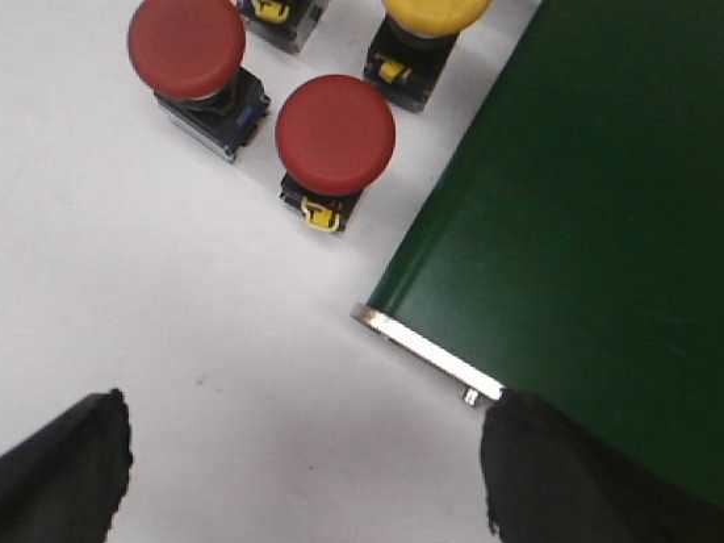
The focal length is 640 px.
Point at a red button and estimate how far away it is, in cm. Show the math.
Position in the image: (185, 45)
Edges: (129, 49), (243, 49)
Size in the image = 243 - 129 = 114 px
Actual size ≈ 3.7 cm
Depth = focal length · actual size / size in the image = 640 · 3.7 / 114 = 20.8 cm
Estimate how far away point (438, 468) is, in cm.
26.7
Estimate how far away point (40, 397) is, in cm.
27.3
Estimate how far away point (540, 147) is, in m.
0.21
